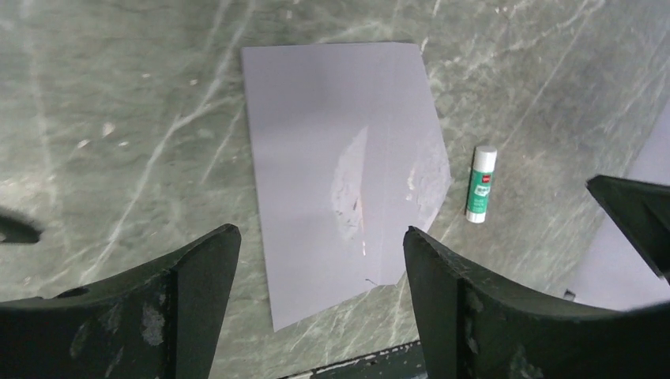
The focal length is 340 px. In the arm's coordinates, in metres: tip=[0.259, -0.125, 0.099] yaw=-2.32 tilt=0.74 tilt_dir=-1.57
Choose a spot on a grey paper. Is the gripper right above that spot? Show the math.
Grey paper: pixel (352, 163)
Going straight down, the gripper lands at: (245, 170)
Offset right in the picture ≈ 0.082 m
Offset up in the picture ≈ -0.008 m (measured parallel to the ground, though from here the point appears above the landing spot)
Picture right, in the arm's axes = (cos(yaw), sin(yaw)) = (cos(-2.32), sin(-2.32)) = (-0.681, -0.732)
Picture up, in the arm's axes = (-sin(yaw), cos(yaw)) = (0.732, -0.681)
Move = offset right · picture right + offset up · picture up = 0.082 · (-0.681, -0.732) + (-0.008) · (0.732, -0.681) = (-0.062, -0.055) m
Target = tip + move = (0.259, -0.125) + (-0.062, -0.055) = (0.197, -0.180) m
Length of the move = √((-0.062)² + (-0.055)²) = 0.083 m
Lined up (within 0.02 m)? 0.083 ≥ 0.02, so no
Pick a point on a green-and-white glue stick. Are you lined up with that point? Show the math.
Green-and-white glue stick: pixel (484, 151)
Going straight down, the gripper lands at: (245, 170)
Offset right in the picture ≈ 0.232 m
Offset up in the picture ≈ -0.019 m (measured parallel to the ground, though from here the point appears above the landing spot)
Picture right, in the arm's axes = (cos(yaw), sin(yaw)) = (cos(-2.32), sin(-2.32)) = (-0.681, -0.732)
Picture up, in the arm's axes = (-sin(yaw), cos(yaw)) = (0.732, -0.681)
Move = offset right · picture right + offset up · picture up = 0.232 · (-0.681, -0.732) + (-0.019) · (0.732, -0.681) = (-0.172, -0.157) m
Target = tip + move = (0.259, -0.125) + (-0.172, -0.157) = (0.087, -0.282) m
Length of the move = √((-0.172)² + (-0.157)²) = 0.233 m
Lined up (within 0.02 m)? 0.233 ≥ 0.02, so no
